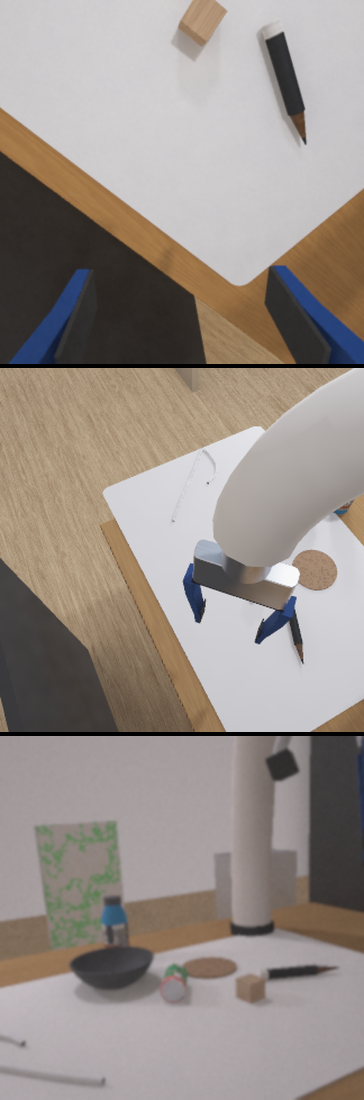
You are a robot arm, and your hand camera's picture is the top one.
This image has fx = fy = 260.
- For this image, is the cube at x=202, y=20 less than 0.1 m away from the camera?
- no
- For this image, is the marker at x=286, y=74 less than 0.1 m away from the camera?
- no
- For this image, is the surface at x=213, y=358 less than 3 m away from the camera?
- yes
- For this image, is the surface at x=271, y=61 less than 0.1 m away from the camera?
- no
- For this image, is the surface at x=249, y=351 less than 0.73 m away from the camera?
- no
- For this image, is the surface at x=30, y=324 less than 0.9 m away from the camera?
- yes
